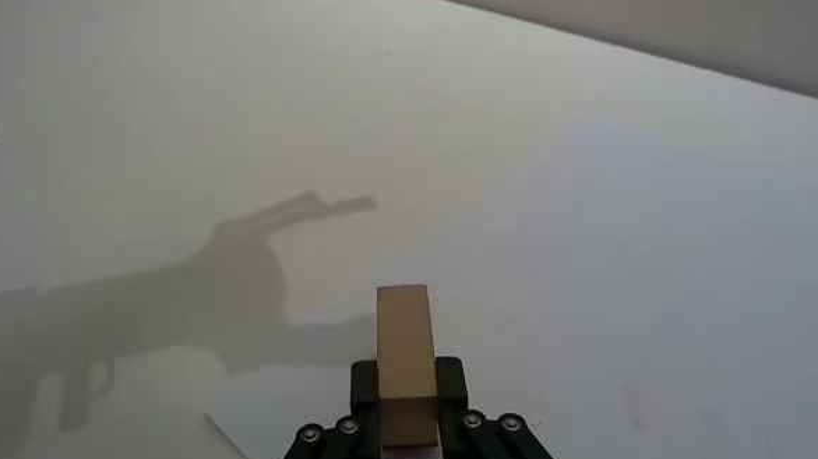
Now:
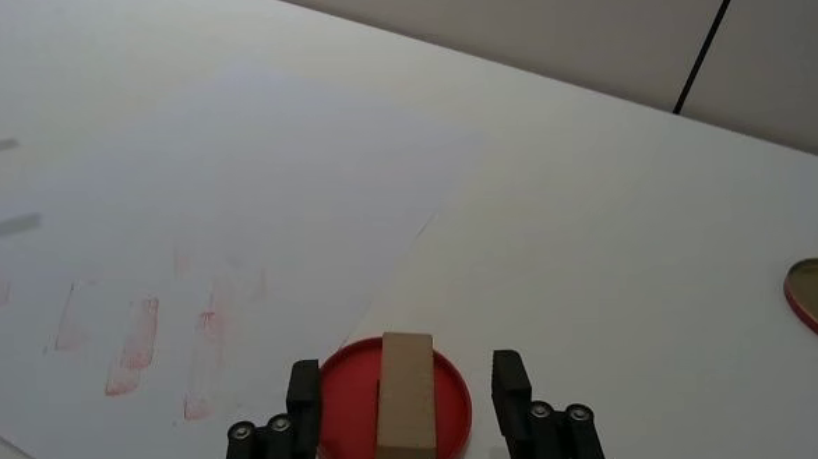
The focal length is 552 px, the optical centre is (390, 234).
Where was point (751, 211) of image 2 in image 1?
out of view
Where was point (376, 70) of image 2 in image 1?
[769, 136]
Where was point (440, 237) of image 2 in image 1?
out of view
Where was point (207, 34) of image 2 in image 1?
[540, 80]
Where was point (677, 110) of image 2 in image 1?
out of view
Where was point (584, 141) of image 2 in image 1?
out of view
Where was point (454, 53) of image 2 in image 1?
out of view
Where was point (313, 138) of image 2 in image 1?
[725, 228]
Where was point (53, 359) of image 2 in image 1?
out of view
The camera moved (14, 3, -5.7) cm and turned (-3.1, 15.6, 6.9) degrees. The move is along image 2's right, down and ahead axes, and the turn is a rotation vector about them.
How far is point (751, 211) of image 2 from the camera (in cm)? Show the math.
In image 1: out of view, so can't triangulate
Depth by eye ≈ 35.1 cm
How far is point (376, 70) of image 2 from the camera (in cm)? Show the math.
In image 1: (769, 136)
Lens distortion: small
Without the rotation = (769, 136) rotated by (3.1, -15.6, -6.9) degrees = (568, 88)
Disparity in x = 568 − 376 = 192 px
Pixels from centre = 568 − 390 = 178 px
Depth = (focal length × move right − pixels from centre × move ahead) ÷ disparity = (552 × 14 − 178 × (-5.7)) ÷ 192 = (7728 − (-1014.6)) ÷ 192 = 8742.6 ÷ 192 = 45.5 cm
